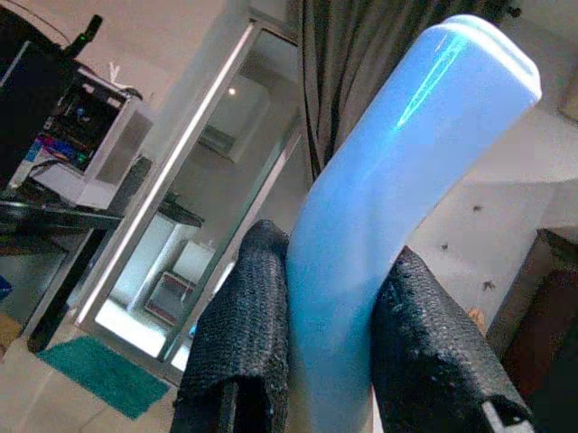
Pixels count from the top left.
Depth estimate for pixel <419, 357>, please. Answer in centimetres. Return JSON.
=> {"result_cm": 5.6}
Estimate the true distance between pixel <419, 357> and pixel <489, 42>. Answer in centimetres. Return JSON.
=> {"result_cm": 5.7}
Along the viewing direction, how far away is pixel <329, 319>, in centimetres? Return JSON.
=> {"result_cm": 7.1}
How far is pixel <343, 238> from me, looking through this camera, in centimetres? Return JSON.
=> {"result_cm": 6.9}
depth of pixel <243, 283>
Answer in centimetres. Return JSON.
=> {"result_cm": 6.7}
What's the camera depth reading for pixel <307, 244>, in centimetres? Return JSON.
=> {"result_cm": 7.2}
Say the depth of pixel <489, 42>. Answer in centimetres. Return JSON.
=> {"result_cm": 6.7}
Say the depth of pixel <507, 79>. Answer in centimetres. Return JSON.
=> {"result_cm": 6.8}
